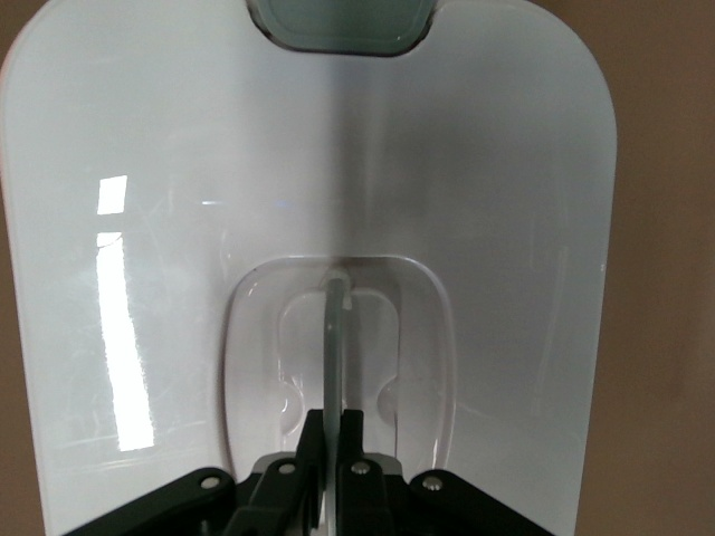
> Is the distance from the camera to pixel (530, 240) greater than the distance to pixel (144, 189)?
Yep.
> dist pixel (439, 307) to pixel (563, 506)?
Approximately 0.169m.
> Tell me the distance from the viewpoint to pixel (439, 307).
0.241m from the camera.
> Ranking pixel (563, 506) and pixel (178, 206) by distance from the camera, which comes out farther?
I think pixel (563, 506).
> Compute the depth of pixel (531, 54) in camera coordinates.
About 0.225m from the camera.
